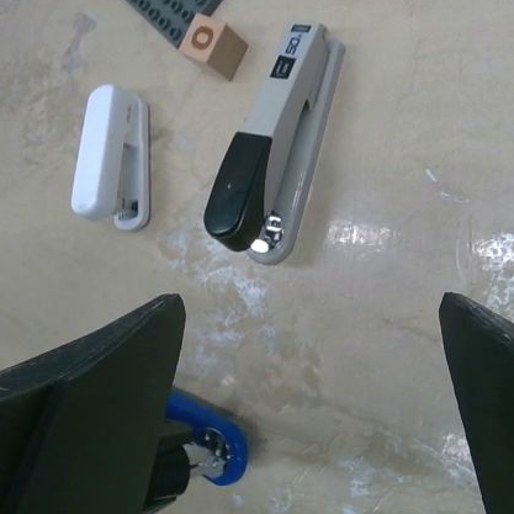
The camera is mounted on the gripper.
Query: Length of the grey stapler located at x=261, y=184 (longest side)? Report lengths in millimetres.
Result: Approx. 144 millimetres.
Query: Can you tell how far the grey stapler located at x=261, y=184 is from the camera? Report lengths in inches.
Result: Approx. 10.8 inches.
